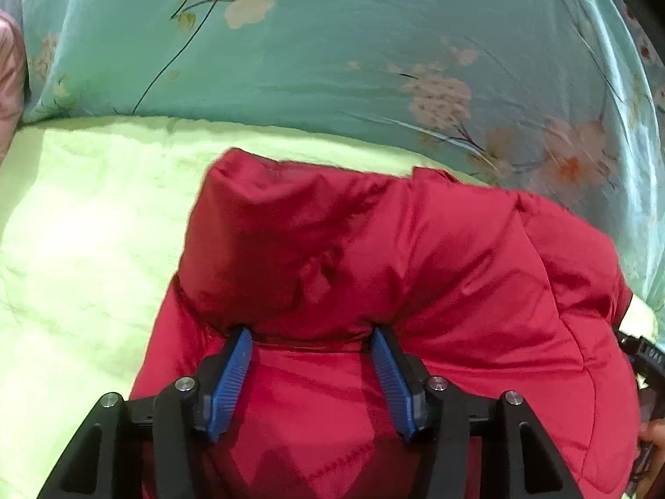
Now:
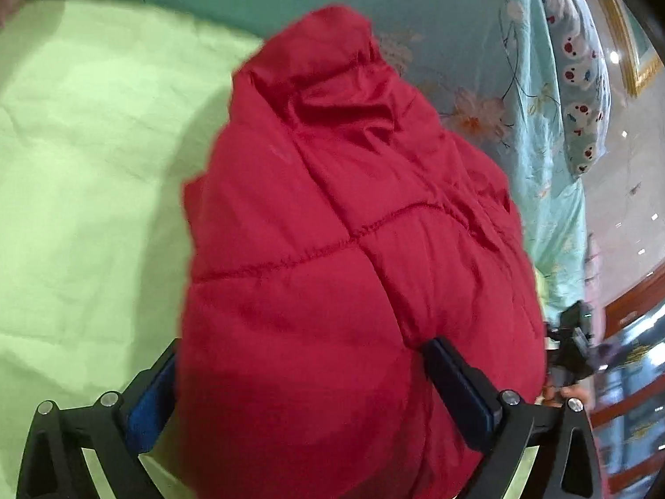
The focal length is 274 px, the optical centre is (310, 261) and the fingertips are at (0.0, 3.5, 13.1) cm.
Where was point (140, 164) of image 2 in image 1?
[111, 357]
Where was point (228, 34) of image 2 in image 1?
[207, 135]
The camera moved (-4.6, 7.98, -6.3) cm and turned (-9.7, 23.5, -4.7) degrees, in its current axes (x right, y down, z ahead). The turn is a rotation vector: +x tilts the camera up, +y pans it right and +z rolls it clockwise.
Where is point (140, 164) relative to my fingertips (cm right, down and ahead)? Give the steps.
Same point in image 1: (111, 357)
Lens distortion: too large to triangulate
Estimated depth ≈ 11.9 cm
Right of the camera ≈ -9.1 cm
Down from the camera ≈ -5.2 cm
Offset = (right, down, depth) − fingertips = (-9.1, -5.2, 11.9) − (0.0, 3.5, 13.1) = (-9.1, -8.7, -1.2) cm
Between the fingers? no
